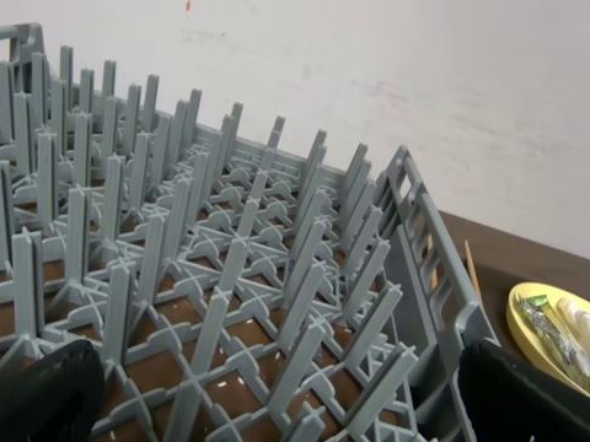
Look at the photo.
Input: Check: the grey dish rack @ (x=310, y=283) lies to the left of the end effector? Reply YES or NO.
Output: NO
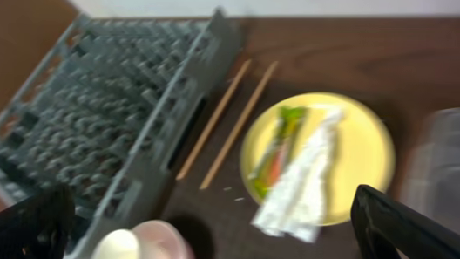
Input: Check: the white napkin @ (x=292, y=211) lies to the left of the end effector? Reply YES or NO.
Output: NO
